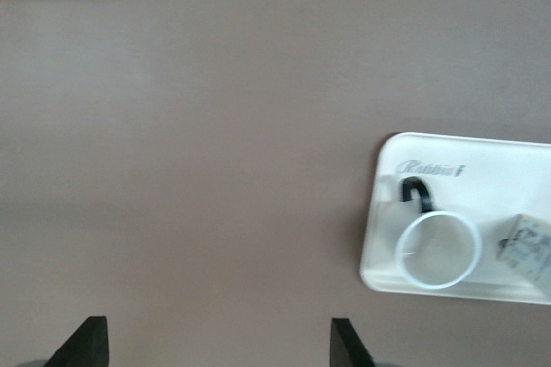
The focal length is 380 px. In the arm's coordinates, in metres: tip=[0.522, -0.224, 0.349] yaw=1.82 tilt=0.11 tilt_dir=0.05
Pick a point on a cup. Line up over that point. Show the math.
Cup: at (435, 245)
Spot straight below the gripper: (240, 190)
Error right in the picture ≈ 0.259 m
Error up in the picture ≈ -0.077 m
Picture right, in the arm's axes = (cos(yaw), sin(yaw)) = (cos(1.82), sin(1.82)) = (-0.247, 0.969)
Picture up, in the arm's axes = (-sin(yaw), cos(yaw)) = (-0.969, -0.247)
Move = error right × picture right + error up × picture up = 0.259 × (-0.247, 0.969) + (-0.077) × (-0.969, -0.247) = (0.011, 0.270) m
New position = tip + move = (0.522, -0.224) + (0.011, 0.270) = (0.533, 0.046) m
Length of the move = √(0.011² + 0.270²) = 0.270 m
Already lined up (within 0.02 m)? 0.270 ≥ 0.02, so no
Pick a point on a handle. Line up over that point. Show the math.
Handle: at (413, 182)
Spot straight below the gripper: (240, 190)
Error right in the picture ≈ 0.210 m
Error up in the picture ≈ 0.014 m
Picture right, in the arm's axes = (cos(yaw), sin(yaw)) = (cos(1.82), sin(1.82)) = (-0.247, 0.969)
Picture up, in the arm's axes = (-sin(yaw), cos(yaw)) = (-0.969, -0.247)
Move = error right × picture right + error up × picture up = 0.210 × (-0.247, 0.969) + 0.014 × (-0.969, -0.247) = (-0.065, 0.200) m
New position = tip + move = (0.522, -0.224) + (-0.065, 0.200) = (0.457, -0.024) m
Length of the move = √((-0.065)² + 0.200²) = 0.210 m
Already lined up (within 0.02 m)? 0.210 ≥ 0.02, so no
